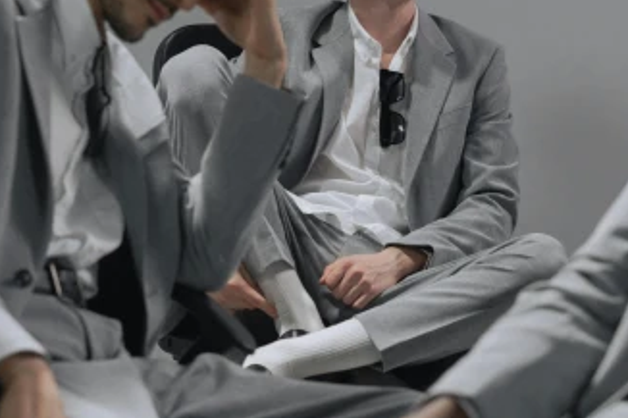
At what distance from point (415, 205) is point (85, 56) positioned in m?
1.39

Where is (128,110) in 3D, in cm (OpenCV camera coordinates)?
(-27, -15, 265)

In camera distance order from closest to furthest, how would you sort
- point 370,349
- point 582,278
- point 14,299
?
point 582,278 → point 14,299 → point 370,349

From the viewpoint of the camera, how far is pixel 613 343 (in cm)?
184

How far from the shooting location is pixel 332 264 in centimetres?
355

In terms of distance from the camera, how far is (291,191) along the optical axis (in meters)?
3.78

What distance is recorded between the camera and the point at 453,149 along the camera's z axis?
12.5 feet

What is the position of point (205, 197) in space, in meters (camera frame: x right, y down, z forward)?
(-0.16, -0.02, 2.72)

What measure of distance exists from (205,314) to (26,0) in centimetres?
64

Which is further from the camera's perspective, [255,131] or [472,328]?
[472,328]

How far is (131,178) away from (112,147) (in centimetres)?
5

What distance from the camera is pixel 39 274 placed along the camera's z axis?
2463 mm

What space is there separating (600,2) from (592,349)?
9.57 feet

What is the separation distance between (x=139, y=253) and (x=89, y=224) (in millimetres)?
97

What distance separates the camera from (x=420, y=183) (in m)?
3.78

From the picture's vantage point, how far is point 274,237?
3561mm

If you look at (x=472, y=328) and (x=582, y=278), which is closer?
(x=582, y=278)

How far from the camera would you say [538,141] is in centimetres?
473

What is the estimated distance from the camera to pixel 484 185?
383cm

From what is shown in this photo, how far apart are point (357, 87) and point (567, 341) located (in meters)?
2.09

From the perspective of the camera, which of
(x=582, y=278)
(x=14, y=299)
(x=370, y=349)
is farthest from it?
(x=370, y=349)

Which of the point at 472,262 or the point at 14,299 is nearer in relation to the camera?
the point at 14,299

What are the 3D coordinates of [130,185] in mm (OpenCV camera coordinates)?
(-268, -34, 2632)
